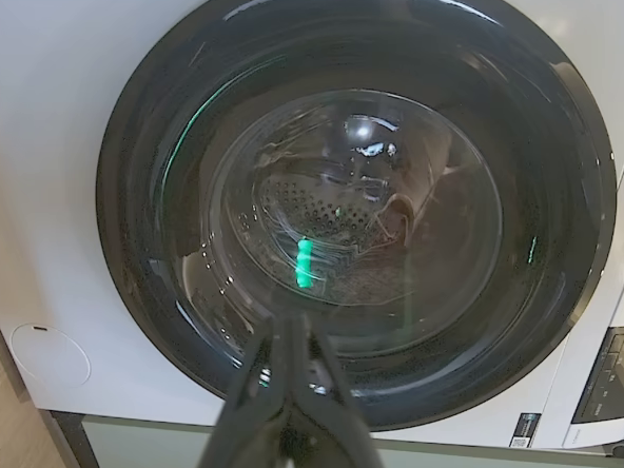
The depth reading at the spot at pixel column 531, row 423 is 630 mm.
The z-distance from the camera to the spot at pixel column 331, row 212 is 533 mm.
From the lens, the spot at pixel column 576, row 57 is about 412 mm away.
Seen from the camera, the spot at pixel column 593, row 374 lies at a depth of 578 mm.
